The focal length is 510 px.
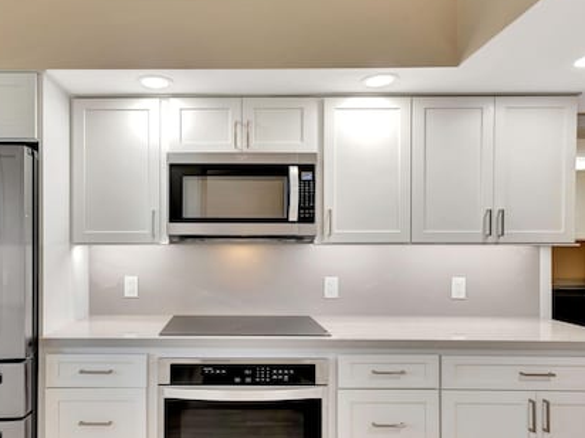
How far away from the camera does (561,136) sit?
8.90 feet

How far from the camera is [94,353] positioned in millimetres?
2141

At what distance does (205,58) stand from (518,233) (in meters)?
1.74

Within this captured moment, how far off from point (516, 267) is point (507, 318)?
0.29m

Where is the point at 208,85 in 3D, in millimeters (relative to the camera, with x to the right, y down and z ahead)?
(-401, -627, 2403)

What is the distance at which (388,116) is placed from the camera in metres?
2.63

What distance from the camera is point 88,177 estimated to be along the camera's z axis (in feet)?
8.06

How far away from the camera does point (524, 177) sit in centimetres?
269

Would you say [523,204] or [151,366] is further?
[523,204]

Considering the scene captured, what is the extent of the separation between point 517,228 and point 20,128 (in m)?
2.38

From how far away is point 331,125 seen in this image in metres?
2.60

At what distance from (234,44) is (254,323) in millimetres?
1331

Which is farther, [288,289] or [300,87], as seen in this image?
[288,289]

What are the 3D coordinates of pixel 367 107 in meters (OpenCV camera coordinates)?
(0.36, -0.55, 2.62)

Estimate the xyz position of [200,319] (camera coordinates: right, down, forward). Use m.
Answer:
(-0.49, 0.53, 2.67)

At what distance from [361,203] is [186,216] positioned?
0.87m

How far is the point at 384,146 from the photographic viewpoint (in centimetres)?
262

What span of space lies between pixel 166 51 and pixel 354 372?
1.60 m

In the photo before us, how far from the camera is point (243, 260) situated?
9.50 feet

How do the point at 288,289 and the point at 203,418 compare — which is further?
the point at 288,289

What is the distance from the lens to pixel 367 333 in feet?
7.76
